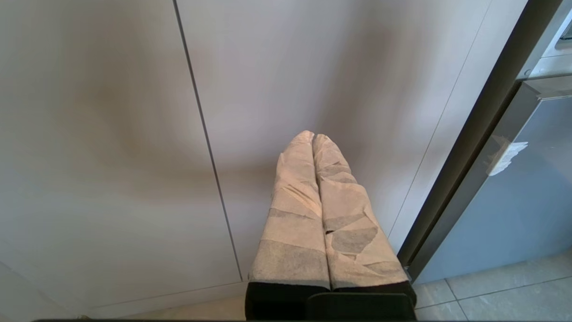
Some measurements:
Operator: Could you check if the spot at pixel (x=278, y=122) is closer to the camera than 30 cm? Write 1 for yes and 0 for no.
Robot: 0
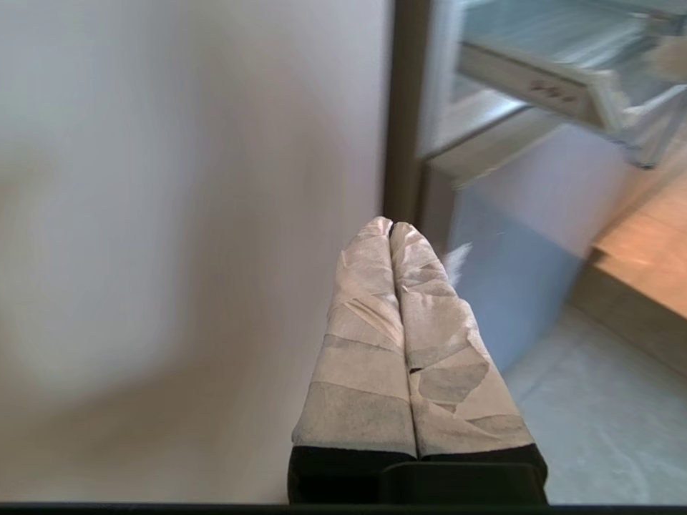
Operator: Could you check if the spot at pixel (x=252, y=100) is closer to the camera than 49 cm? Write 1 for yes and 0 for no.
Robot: 1
